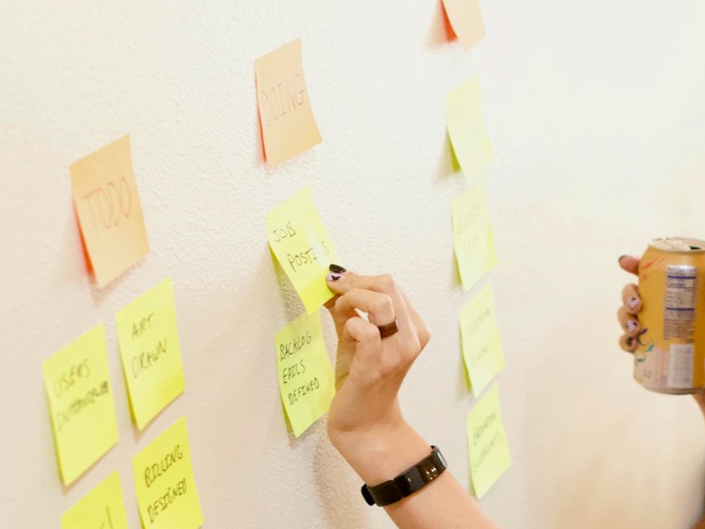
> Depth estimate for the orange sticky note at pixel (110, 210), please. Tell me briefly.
Depth: 1.24 metres.
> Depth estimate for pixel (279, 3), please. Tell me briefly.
Depth: 1.39 metres.
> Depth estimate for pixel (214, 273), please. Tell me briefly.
Depth: 1.36 metres.
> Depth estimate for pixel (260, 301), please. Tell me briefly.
Depth: 1.42 metres.
